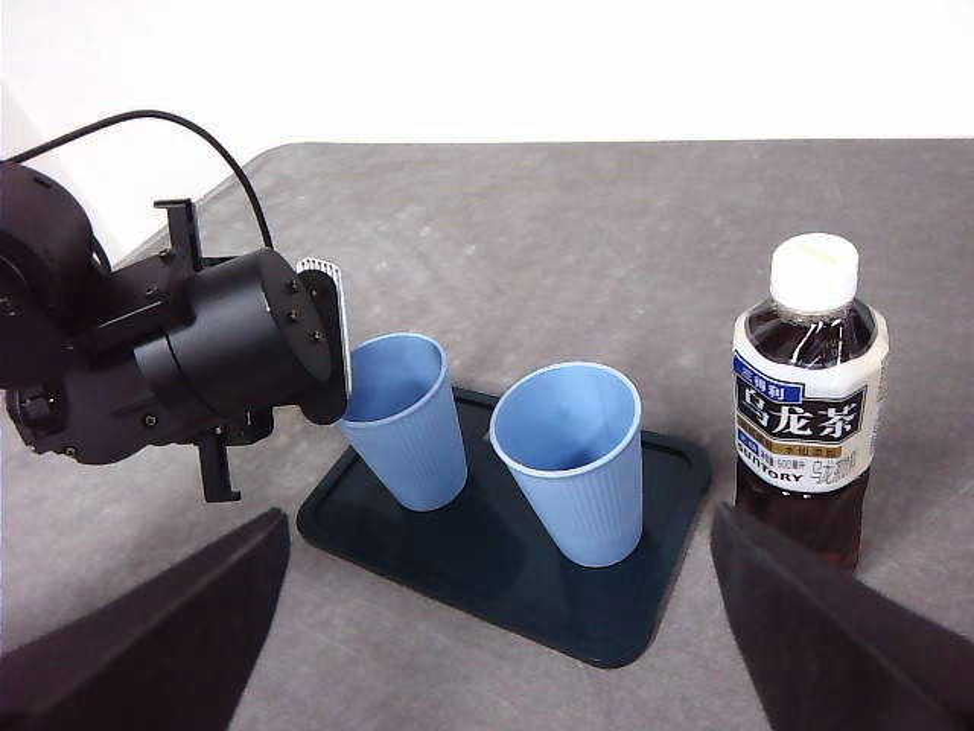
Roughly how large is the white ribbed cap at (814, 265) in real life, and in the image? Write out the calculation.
Actual span ≈ 3.3 cm
Endpoints: (814, 233), (814, 312)
Span in the image = 312 − 233 = 79 px
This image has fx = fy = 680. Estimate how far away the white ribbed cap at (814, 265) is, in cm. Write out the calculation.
Distance from the camera = focal length × actual span / span in the image = 680 × 3.3 / 79 = 28.4 cm
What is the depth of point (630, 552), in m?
0.415
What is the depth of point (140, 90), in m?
1.079
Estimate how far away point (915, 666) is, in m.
0.073
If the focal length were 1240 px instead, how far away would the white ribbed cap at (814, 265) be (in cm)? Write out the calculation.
Distance from the camera = focal length × actual span / span in the image = 1240 × 3.3 / 79 = 51.8 cm
